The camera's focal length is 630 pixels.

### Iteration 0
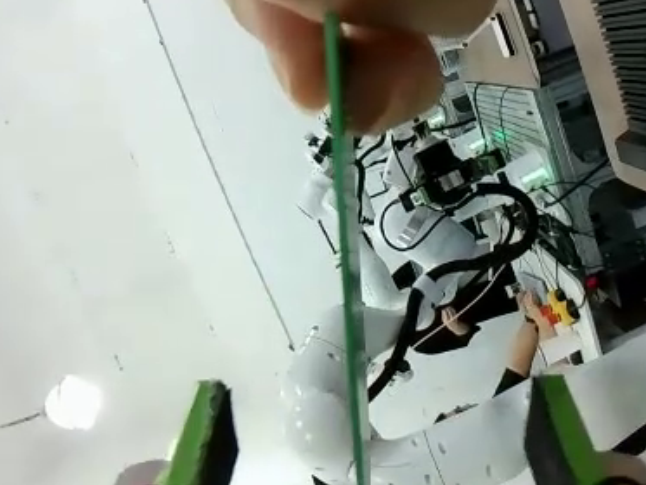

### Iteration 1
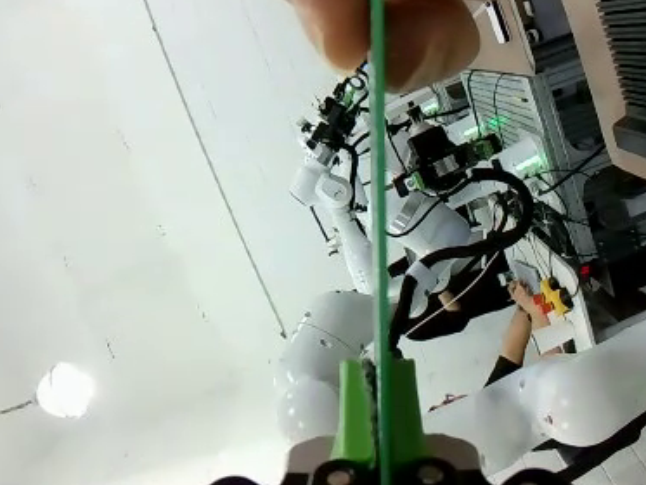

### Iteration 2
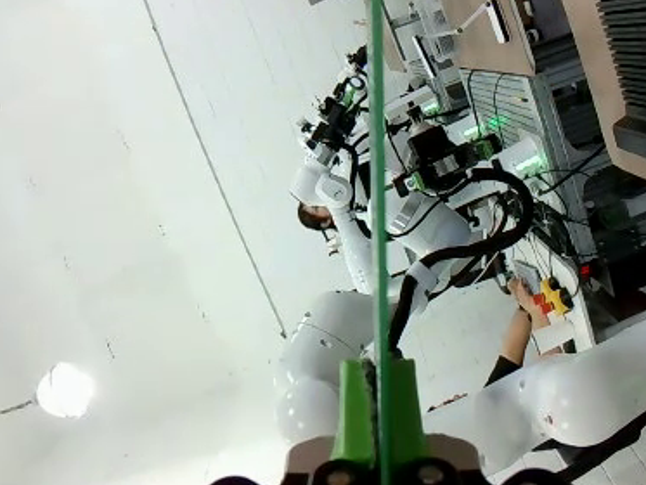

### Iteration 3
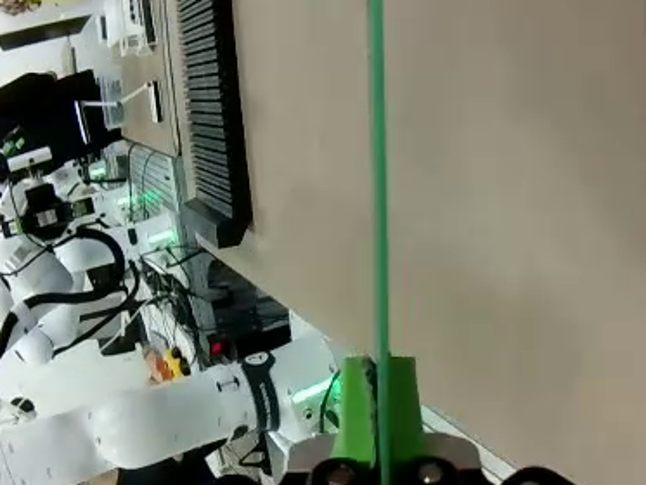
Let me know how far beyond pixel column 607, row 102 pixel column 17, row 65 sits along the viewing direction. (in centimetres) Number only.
419

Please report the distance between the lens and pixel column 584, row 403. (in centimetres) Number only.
32

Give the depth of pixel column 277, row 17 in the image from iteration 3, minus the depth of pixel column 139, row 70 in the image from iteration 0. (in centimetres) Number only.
-424

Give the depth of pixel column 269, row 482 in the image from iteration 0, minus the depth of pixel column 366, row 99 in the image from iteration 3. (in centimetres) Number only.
398

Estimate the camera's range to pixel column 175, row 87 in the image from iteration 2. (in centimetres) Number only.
487

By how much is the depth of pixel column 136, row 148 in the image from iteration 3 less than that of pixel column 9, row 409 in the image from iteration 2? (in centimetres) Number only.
297

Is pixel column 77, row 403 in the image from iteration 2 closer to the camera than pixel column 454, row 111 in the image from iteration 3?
Nope.

